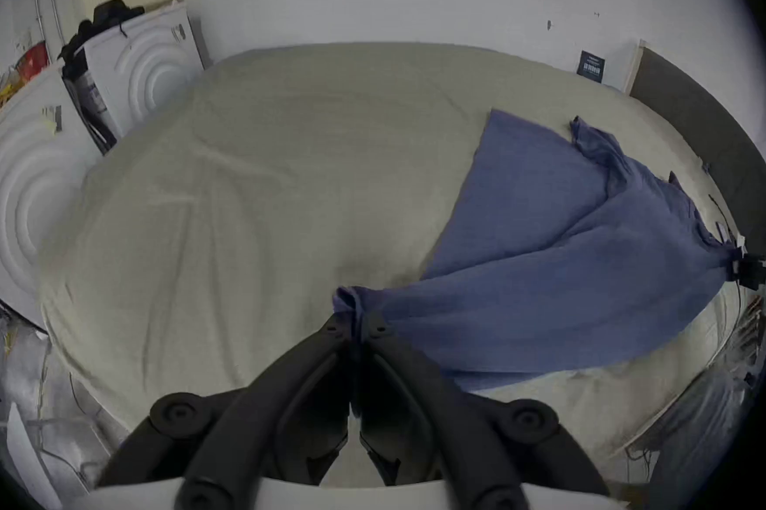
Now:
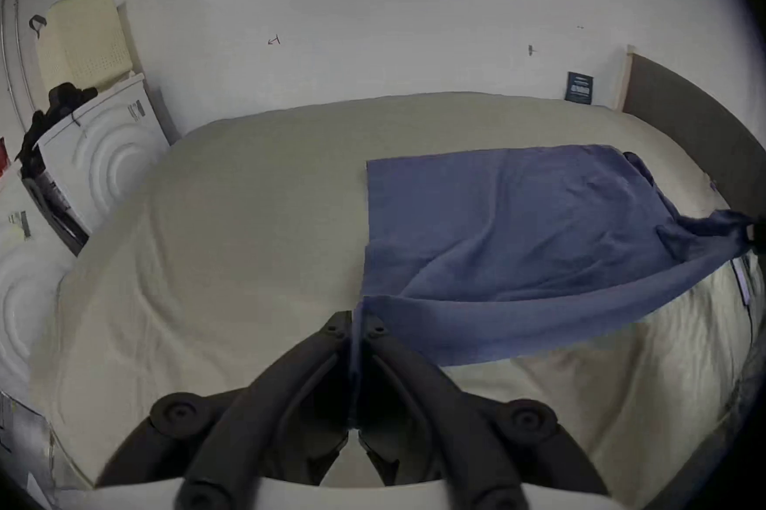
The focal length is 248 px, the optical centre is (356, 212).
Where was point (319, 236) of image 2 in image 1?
[378, 102]
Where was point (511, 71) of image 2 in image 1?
[530, 39]
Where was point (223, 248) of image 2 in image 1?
[290, 109]
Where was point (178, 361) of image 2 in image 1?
[245, 178]
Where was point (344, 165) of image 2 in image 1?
[390, 72]
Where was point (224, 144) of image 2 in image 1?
[270, 60]
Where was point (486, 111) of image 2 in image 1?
[505, 63]
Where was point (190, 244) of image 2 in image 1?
[254, 110]
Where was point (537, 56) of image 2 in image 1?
[555, 31]
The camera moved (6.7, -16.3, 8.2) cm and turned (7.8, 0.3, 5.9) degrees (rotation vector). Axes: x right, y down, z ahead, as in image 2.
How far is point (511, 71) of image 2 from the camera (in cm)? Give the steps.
Match in image 1: (530, 39)
Lens distortion: too large to triangulate
Depth: about 74.0 cm
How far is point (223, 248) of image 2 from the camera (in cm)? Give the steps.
Match in image 1: (290, 109)
Lens distortion: too large to triangulate
Depth: about 33.1 cm
